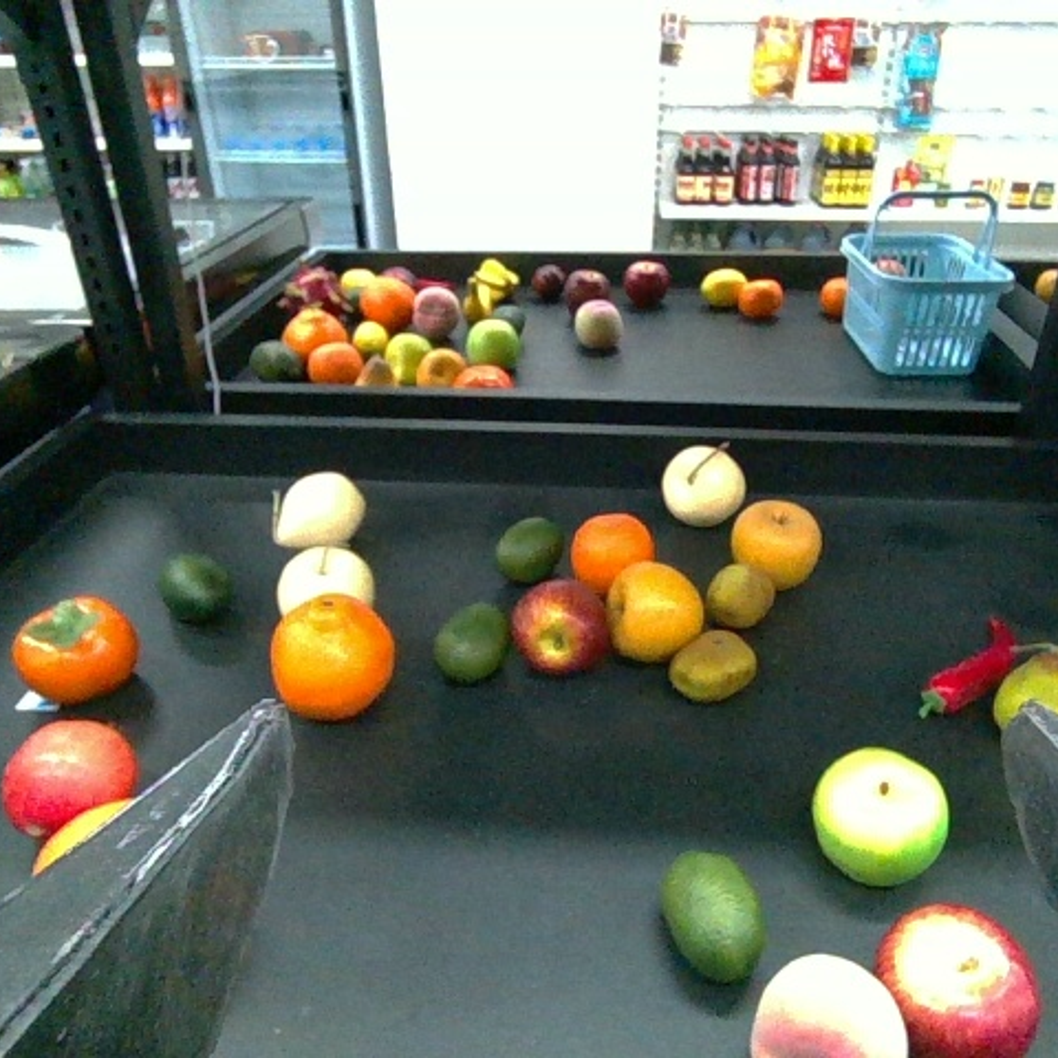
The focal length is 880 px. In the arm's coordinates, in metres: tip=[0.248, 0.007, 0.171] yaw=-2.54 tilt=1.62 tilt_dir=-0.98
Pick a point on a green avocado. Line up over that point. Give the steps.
Green avocado: pixel (715, 913)
Spot straight below the gripper: below the image
Error right in the image ~ 0.068 m
Error up in the image ~ 0.265 m
Image right, in the arm's axes = (cos(yaw), sin(yaw)) = (cos(-2.54), sin(-2.54)) = (-0.824, -0.566)
Image up, in the arm's axes = (-sin(yaw), cos(yaw)) = (0.566, -0.824)
Move = error right * image right + error up * image up = 0.068 * (-0.824, -0.566) + 0.265 * (0.566, -0.824) = (0.094, -0.257) m
Goal = tip + move = (0.248, 0.007) + (0.094, -0.257) = (0.342, -0.250) m
Distance to move = sqrt(0.094**2 + (-0.257)**2) = 0.274 m
Lined up before the move (within 0.02 m)? 0.274 >= 0.02, so no
